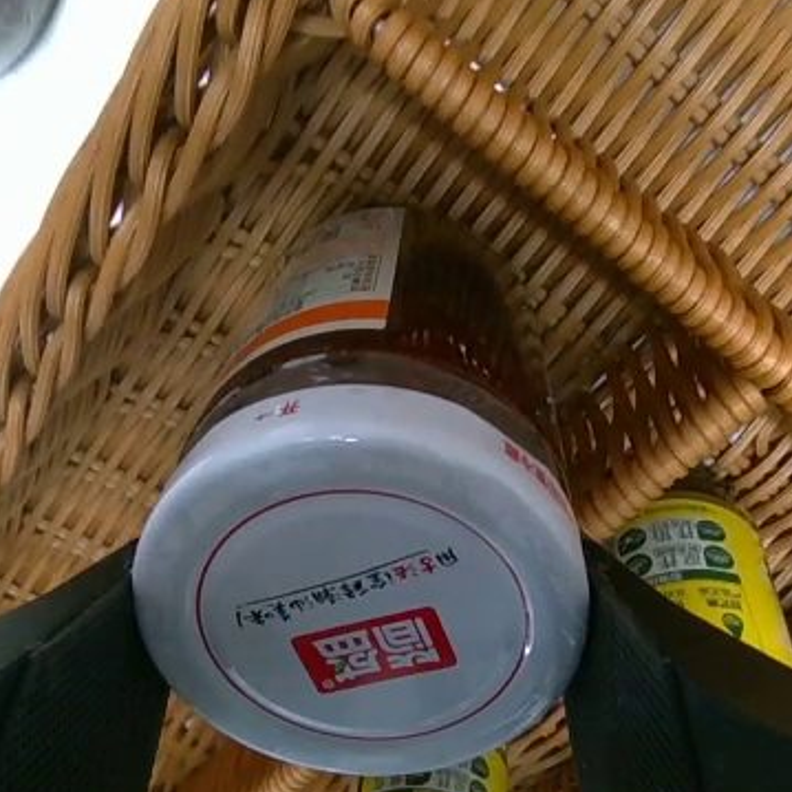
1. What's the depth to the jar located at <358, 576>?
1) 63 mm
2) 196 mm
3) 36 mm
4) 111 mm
4
